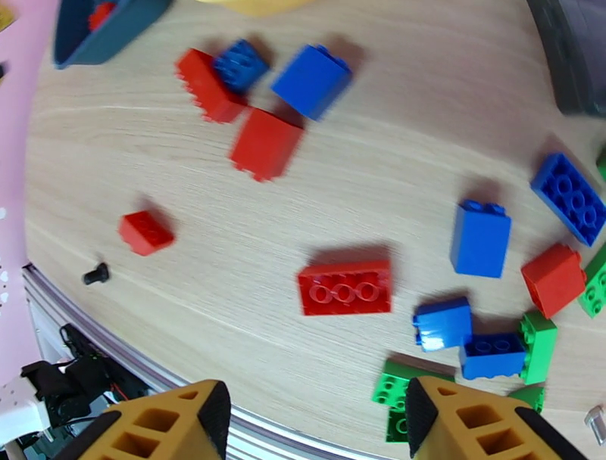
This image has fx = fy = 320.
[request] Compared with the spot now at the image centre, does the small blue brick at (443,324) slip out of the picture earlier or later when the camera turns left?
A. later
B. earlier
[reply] B
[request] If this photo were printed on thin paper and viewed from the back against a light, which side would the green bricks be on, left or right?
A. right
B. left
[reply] B
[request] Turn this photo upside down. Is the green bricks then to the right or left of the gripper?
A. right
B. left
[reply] B
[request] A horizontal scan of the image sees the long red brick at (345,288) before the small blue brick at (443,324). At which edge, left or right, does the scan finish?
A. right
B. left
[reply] A
